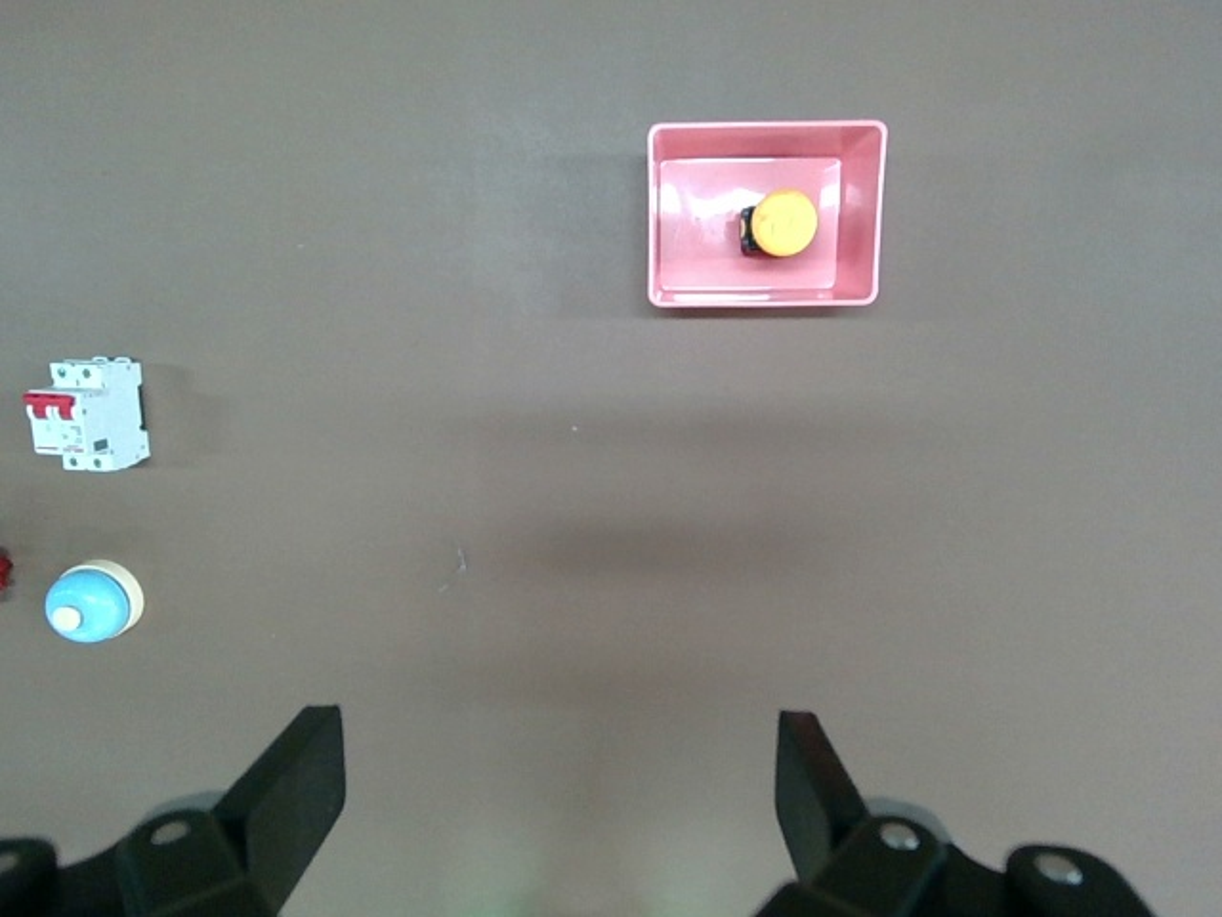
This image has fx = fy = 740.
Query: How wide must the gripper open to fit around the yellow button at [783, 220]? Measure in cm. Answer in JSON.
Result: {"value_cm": 3.9}
